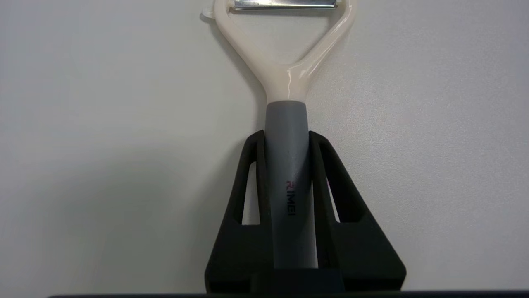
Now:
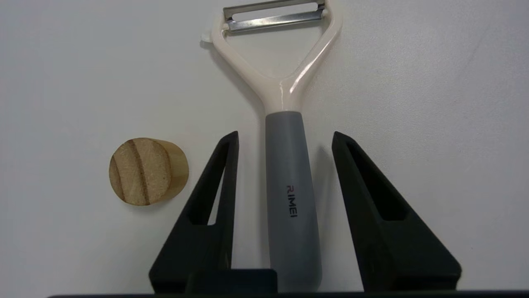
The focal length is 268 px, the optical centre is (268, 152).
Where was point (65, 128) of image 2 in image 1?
out of view
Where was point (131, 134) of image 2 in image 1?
out of view
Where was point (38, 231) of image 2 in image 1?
out of view
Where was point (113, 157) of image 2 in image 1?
out of view
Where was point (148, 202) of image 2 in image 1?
out of view
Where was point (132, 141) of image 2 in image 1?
out of view
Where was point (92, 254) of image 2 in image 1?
out of view
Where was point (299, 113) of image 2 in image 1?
moved
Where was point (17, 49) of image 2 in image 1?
out of view
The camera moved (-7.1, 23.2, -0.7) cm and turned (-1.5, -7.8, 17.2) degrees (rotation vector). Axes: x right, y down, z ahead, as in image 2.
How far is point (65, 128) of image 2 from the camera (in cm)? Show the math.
Match in image 1: out of view, so can't triangulate
Depth: about 15.6 cm
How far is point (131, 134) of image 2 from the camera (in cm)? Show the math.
Match in image 1: out of view, so can't triangulate
Depth: about 15.2 cm
